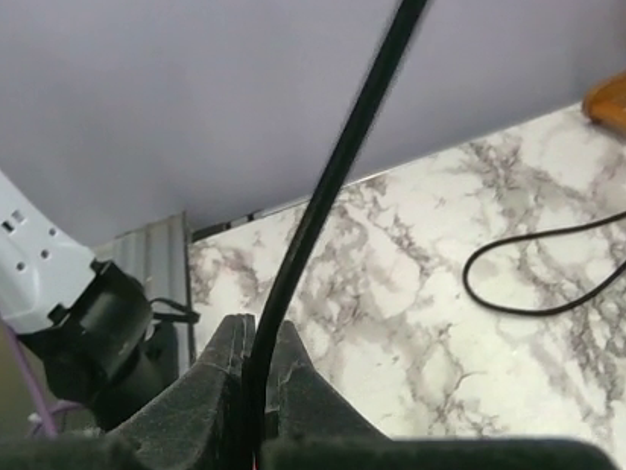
(1) The surface at (348, 85) and the surface at (482, 391): which of them is farther from the lens?
Solution: surface at (348, 85)
(2) Measured from the camera, is the surface at (295, 70) farther than the surface at (211, 428)? Yes or no?
Solution: yes
(3) Straight-line distance, the surface at (482, 391) to the surface at (467, 414)? I need it in cm. Just the number.
Solution: 2.2
(4) camera to the surface at (354, 14) distance pls
I need it in cm. Just the number.
Solution: 64.1
(5) How far off is the surface at (108, 268) from whoever took this picture? I need it in cm. Just the number.
Solution: 43.4
(6) Tell me the distance from the viewpoint to the surface at (467, 414). I need it in cm. Just the number.
Solution: 42.6
